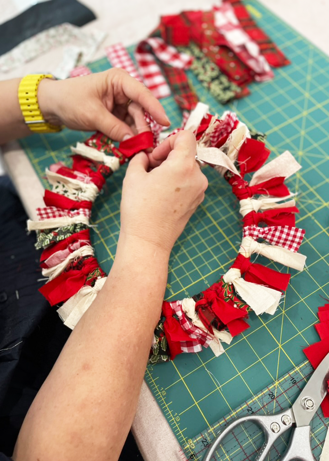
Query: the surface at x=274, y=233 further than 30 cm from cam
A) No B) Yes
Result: B)
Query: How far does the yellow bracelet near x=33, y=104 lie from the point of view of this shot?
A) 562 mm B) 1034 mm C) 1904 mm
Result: A)
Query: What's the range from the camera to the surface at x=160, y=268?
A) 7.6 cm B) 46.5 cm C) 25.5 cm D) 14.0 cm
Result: B)
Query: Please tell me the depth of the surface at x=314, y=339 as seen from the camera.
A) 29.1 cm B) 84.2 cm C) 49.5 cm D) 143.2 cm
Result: C)
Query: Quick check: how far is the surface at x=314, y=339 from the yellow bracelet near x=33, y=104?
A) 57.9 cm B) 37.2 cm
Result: B)
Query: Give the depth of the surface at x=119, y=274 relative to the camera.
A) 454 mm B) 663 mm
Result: A)
